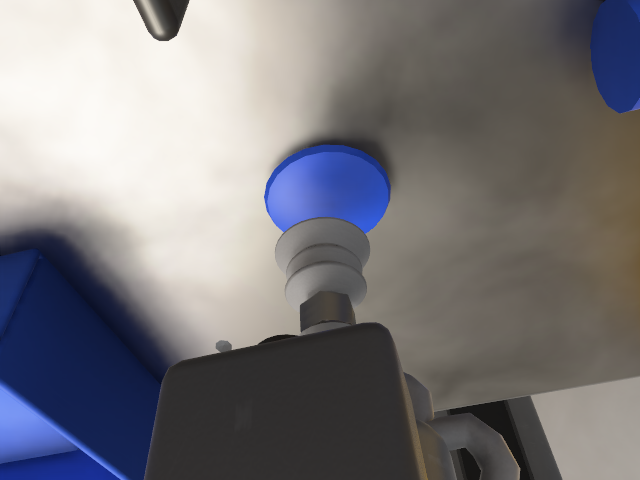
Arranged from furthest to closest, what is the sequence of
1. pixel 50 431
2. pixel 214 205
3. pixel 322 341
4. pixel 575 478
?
pixel 575 478 > pixel 50 431 > pixel 214 205 > pixel 322 341

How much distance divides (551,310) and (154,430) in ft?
0.592

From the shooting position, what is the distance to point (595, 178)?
0.160m

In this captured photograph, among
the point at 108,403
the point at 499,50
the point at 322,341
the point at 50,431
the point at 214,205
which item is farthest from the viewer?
the point at 50,431

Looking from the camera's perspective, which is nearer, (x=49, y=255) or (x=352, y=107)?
(x=352, y=107)

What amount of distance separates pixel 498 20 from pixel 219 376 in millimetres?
106

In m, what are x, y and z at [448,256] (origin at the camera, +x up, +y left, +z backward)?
(-0.006, -0.045, -0.180)

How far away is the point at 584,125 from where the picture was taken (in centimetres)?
14.6

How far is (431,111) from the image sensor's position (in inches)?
5.51

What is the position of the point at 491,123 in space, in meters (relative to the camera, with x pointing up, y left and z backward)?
(0.032, -0.048, -0.144)

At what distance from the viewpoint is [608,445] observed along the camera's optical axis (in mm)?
1430

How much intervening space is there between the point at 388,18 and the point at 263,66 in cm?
3.2

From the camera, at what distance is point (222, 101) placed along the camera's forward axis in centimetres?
13.5

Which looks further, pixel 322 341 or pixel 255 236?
pixel 255 236

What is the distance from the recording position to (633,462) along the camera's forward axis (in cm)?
138.6

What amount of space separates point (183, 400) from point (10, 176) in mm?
115

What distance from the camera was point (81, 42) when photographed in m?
0.122

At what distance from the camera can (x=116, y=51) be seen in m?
0.124

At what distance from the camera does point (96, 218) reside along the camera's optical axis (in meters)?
0.159

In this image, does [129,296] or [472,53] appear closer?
[472,53]

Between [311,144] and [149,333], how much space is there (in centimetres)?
10.6

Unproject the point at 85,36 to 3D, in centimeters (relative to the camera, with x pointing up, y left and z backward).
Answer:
(4.8, 5.5, -12.1)
